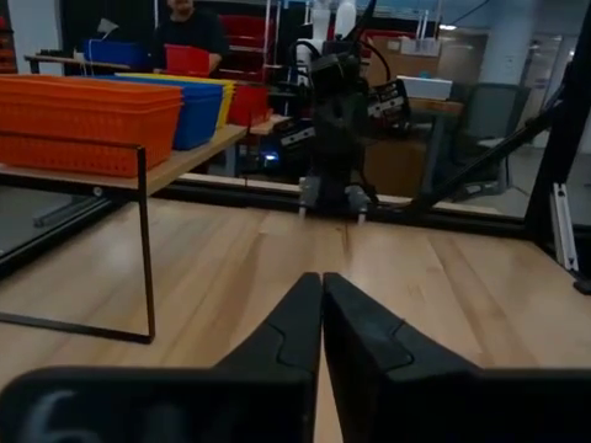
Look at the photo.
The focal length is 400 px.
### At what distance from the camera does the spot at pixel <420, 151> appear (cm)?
I'd say 245.0 centimetres.

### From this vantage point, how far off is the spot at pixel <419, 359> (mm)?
It's about 62 millimetres away.

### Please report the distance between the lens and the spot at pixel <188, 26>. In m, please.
It's roughly 2.528 metres from the lens.

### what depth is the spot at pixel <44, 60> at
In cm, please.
Maybe 409.5 centimetres.

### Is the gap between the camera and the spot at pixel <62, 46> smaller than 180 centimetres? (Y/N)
N.

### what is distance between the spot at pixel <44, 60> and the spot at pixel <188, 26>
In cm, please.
About 252.5 centimetres, straight-line.

